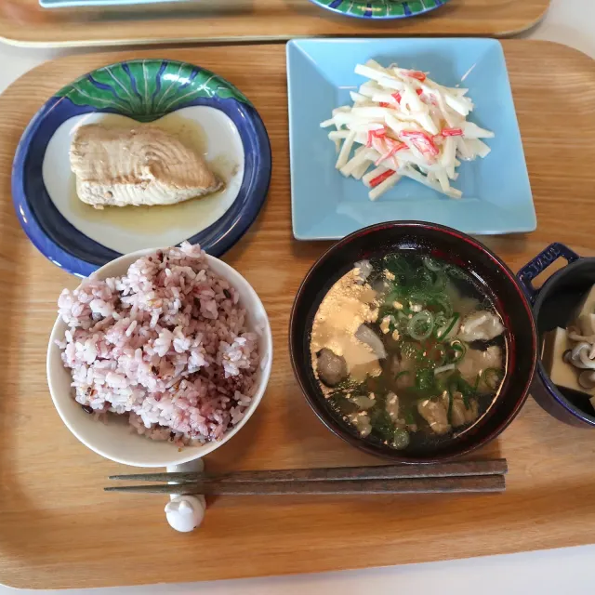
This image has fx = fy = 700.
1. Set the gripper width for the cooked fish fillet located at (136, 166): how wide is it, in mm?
48mm
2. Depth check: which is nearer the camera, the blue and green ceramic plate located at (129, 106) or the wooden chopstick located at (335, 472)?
the wooden chopstick
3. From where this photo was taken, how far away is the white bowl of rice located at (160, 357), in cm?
34.3cm
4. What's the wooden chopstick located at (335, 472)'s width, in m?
0.008m
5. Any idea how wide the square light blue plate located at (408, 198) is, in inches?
6.3in
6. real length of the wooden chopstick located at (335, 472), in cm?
21.6cm
